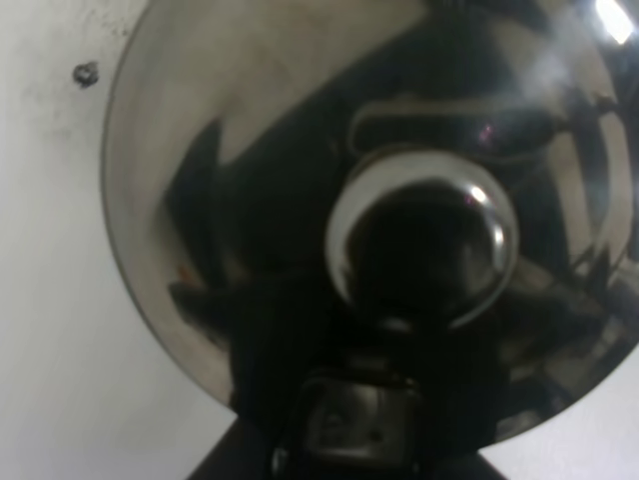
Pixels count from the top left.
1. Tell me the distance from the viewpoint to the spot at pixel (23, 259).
Roughly 20.7 cm.
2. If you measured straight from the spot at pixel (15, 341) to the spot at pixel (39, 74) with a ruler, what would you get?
Roughly 9.1 cm.
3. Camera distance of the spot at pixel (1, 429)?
Roughly 22.1 cm.
